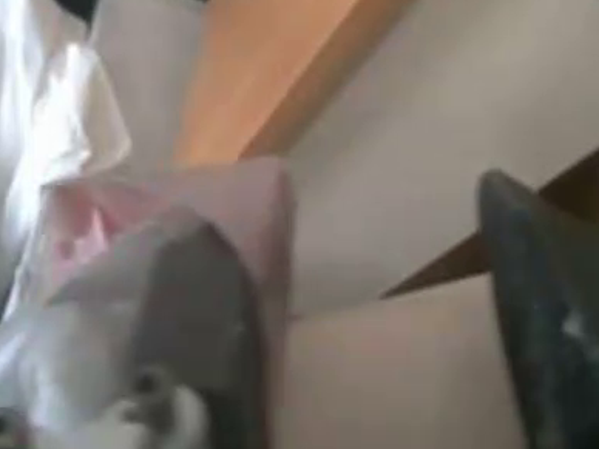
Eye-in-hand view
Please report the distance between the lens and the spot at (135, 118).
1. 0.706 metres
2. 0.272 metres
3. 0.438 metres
1. 0.706 metres
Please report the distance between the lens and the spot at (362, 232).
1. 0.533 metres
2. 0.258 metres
1. 0.533 metres
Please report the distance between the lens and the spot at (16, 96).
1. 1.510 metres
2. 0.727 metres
2. 0.727 metres
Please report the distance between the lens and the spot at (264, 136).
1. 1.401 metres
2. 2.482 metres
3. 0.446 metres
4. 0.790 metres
3. 0.446 metres
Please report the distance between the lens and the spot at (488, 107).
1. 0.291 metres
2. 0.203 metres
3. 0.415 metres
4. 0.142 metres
3. 0.415 metres
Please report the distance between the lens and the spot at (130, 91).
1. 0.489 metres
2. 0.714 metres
2. 0.714 metres
